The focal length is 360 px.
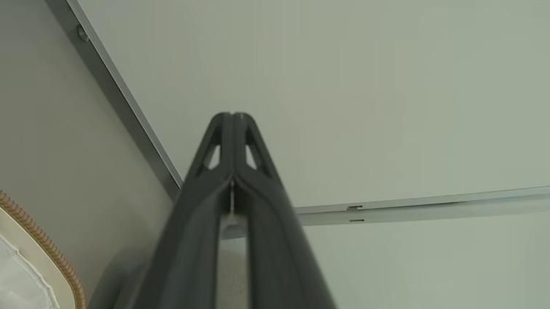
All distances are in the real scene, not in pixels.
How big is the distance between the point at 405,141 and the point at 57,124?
674 millimetres

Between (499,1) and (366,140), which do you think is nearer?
(499,1)

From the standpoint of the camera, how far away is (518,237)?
3.053ft

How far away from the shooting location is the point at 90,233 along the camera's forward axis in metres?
0.659

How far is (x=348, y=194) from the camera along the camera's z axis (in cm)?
87.4

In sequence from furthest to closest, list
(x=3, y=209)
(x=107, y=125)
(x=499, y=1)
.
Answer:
1. (x=107, y=125)
2. (x=499, y=1)
3. (x=3, y=209)

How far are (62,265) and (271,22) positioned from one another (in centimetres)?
47.3

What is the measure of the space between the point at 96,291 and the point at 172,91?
41.3 centimetres

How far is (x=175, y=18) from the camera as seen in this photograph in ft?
1.895

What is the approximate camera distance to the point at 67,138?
621mm

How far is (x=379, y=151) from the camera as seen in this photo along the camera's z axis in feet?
2.537

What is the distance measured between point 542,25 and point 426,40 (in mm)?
159

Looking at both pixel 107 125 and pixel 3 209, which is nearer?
pixel 3 209

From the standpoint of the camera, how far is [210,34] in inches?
23.55

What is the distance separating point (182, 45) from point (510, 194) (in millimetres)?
762

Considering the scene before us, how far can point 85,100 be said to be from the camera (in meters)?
0.674

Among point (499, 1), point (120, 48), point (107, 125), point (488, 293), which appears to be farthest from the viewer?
point (488, 293)

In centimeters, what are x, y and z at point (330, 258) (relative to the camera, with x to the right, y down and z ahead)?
(14.9, 28.2, 105.1)

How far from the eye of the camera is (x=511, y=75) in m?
0.620

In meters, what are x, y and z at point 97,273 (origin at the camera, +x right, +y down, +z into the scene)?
(-0.341, 0.232, 0.671)

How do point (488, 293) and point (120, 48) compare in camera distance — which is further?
point (488, 293)

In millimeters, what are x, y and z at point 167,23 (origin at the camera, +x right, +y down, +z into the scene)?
(-189, -233, 586)

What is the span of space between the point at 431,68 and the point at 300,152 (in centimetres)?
30.2
